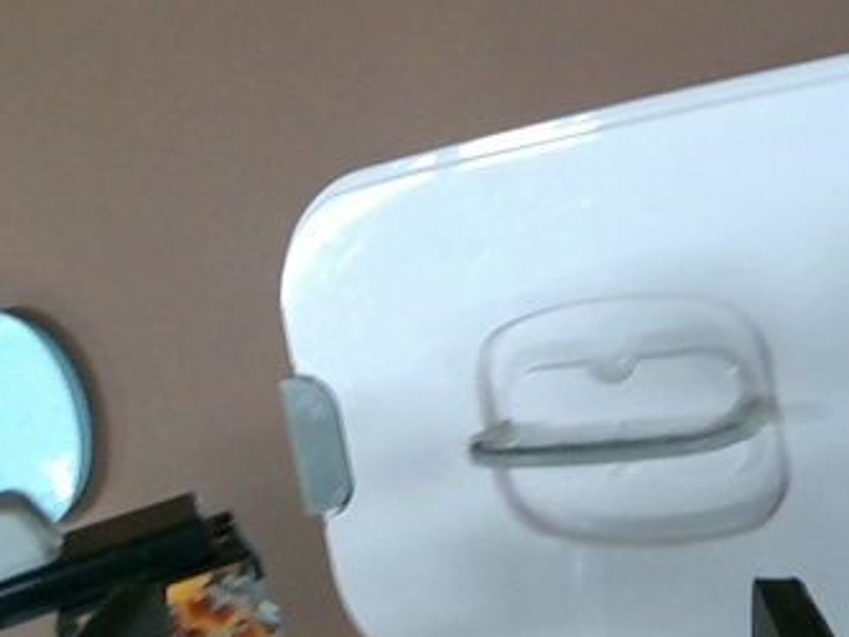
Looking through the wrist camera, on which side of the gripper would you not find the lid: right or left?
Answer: left
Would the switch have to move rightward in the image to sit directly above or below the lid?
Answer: yes
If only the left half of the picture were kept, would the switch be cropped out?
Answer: no
